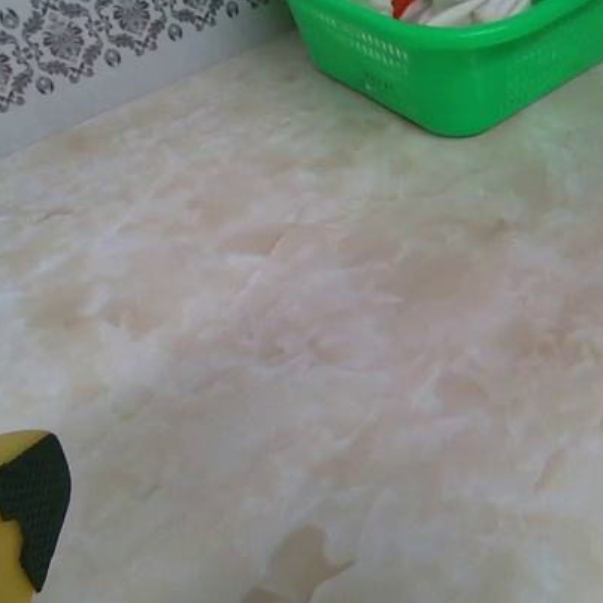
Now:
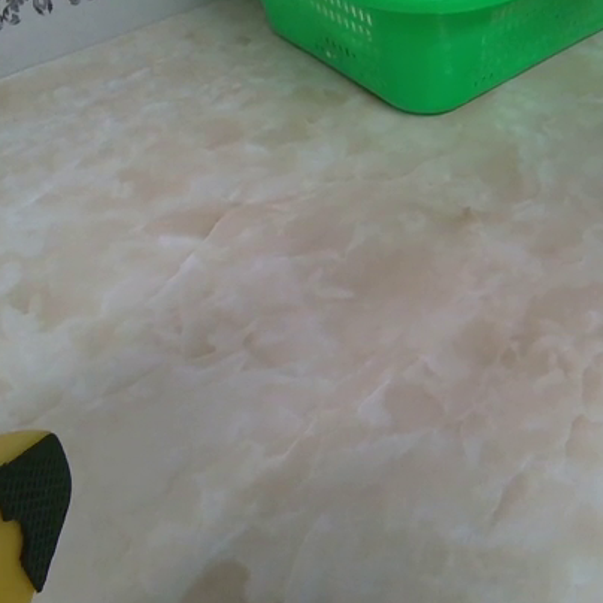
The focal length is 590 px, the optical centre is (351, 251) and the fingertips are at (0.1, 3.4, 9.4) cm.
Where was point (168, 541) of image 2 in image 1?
[255, 511]
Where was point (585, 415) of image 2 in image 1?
out of view
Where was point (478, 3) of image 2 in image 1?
[503, 37]
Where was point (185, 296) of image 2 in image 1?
[255, 306]
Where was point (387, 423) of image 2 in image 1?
[438, 408]
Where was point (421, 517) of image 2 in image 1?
[473, 486]
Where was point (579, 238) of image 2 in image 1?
out of view
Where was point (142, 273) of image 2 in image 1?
[215, 288]
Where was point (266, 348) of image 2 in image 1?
[328, 348]
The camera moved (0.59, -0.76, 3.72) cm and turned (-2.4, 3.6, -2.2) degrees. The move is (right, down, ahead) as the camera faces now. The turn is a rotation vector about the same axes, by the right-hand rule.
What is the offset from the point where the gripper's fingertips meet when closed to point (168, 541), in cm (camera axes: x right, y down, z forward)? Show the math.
Match in image 1: (255, 511)
Lens distortion: small
With the camera's turn undone = (255, 511) rotated by (2.4, -3.6, 2.2) degrees = (209, 481)
Parallax in y = 481 − 541 = -60 px
Pixels from centre = 481 − 251 = 230 px
Depth = (focal length × move down − pixels from centre × move ahead) / parallax = (590 × (-0.76) − 230 × 3.72) / (-60) = (-448.4 − 855.6) / (-60) = -1304 / (-60) = 21.7 cm
Right of the camera ≈ -6.8 cm
Down from the camera ≈ 10.8 cm
From the fingertips = (right, down, depth) − fingertips = (-6.8, 10.8, 21.7) − (0.1, 3.4, 9.4) = (-6.9, 7.4, 12.3) cm
Would closing now pinch that exact spot? no
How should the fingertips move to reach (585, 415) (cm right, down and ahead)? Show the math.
Match in image 1: out of view, so can't triangulate
Depth by eye ≈ 23.6 cm
Right of the camera = (x − centre x) × depth / focal length = (585 − 351) × 23.6 / 590 = 9.4 cm
Down from the camera = (y − centre y) × depth / focal length = (415 − 251) × 23.6 / 590 = 6.6 cm
From the fingertips = (right, down, depth) − fingertips = (9.4, 6.6, 23.6) − (0.1, 3.4, 9.4) = (9.3, 3.2, 14.2) cm
Would closing now pinch that exact spot? no
